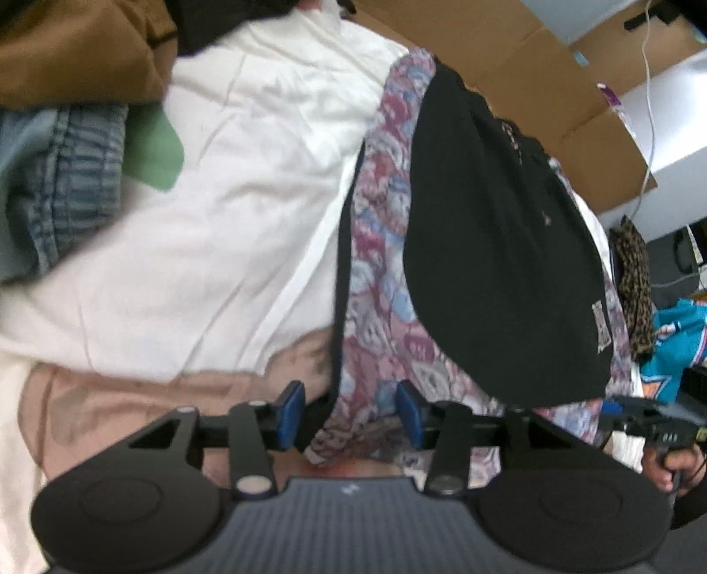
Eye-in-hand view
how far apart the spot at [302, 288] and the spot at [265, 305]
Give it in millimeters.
27 mm
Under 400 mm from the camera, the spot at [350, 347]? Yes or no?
yes
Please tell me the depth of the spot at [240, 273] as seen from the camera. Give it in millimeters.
175 mm
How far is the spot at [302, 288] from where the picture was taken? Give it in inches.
7.7 in
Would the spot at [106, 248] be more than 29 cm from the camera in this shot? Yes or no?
no
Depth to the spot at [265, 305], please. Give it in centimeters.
18.1 cm
